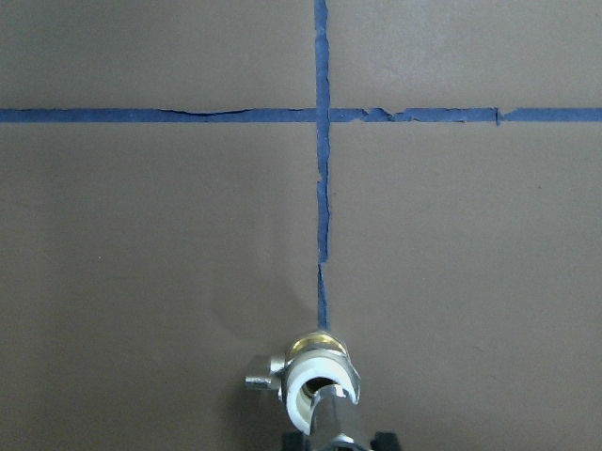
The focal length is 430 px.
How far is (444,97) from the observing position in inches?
12.29

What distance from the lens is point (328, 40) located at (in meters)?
0.31

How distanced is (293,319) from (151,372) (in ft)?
0.34

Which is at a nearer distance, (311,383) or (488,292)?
(311,383)

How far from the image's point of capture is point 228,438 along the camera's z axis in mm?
298

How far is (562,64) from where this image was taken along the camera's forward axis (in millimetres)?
315

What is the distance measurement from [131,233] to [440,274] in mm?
219

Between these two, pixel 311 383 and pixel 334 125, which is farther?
pixel 334 125

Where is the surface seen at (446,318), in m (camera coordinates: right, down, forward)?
(0.101, 0.066, 0.305)

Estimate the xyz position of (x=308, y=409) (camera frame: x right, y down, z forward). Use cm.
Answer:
(0.3, 8.6, 20.2)

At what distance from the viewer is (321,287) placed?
0.999 feet

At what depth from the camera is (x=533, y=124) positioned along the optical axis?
312 mm

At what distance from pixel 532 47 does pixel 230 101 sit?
222 millimetres

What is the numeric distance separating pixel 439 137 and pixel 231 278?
0.18 metres

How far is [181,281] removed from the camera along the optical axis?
303mm

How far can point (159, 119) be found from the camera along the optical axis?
30.9cm

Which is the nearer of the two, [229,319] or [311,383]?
[311,383]

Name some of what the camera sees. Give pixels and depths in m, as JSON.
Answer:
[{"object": "pipe", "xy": [334, 423], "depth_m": 0.165}]
